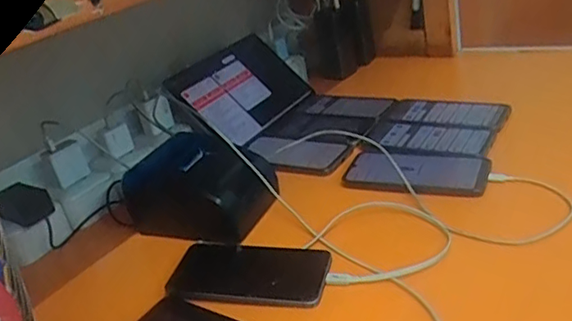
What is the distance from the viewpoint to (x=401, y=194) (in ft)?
2.06

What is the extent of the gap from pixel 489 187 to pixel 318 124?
12.25 inches

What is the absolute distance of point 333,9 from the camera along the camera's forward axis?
992 millimetres

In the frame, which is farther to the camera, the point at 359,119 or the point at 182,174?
the point at 359,119

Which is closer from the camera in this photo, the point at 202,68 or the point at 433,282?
the point at 433,282

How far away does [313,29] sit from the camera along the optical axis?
3.381ft

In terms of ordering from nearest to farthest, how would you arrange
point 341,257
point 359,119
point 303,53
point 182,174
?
point 341,257, point 182,174, point 359,119, point 303,53

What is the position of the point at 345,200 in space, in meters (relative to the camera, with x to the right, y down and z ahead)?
(0.073, 0.049, 0.678)

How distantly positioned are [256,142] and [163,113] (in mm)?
148

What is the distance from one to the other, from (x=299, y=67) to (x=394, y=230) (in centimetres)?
51.6

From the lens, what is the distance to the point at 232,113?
85.9 centimetres

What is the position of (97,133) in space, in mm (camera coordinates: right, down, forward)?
(-258, -36, 753)

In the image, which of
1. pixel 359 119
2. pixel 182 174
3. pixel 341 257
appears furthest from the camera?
pixel 359 119

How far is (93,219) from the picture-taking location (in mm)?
719

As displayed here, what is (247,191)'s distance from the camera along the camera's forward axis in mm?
641

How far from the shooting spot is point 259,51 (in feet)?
3.15

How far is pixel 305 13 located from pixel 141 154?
0.42m

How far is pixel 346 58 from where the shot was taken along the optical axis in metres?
1.04

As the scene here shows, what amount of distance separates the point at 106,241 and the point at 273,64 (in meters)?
0.42

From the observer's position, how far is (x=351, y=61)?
1046mm

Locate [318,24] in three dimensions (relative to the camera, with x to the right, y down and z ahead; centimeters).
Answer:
(6.0, -25.2, 101.8)

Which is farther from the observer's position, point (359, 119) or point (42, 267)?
point (359, 119)

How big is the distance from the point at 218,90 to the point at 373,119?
0.25 metres
